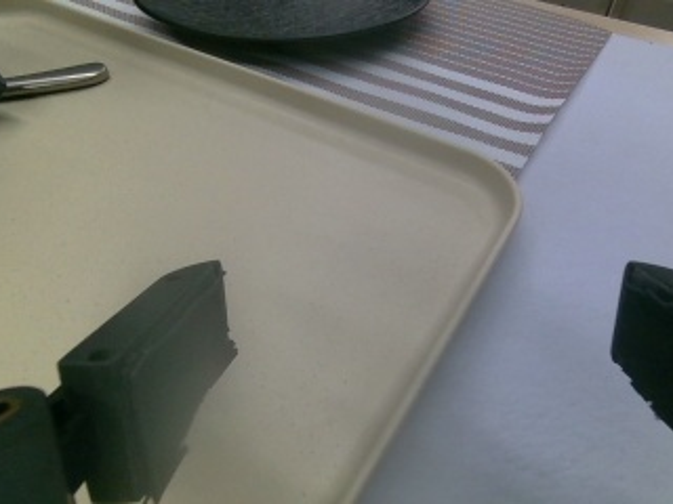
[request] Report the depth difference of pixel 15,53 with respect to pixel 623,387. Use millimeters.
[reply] 150 millimeters.
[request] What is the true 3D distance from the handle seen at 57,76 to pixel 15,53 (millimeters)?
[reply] 61 millimeters.
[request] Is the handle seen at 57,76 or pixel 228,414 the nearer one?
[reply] Pixel 228,414.
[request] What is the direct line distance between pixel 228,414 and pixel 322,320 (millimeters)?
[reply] 43 millimeters.
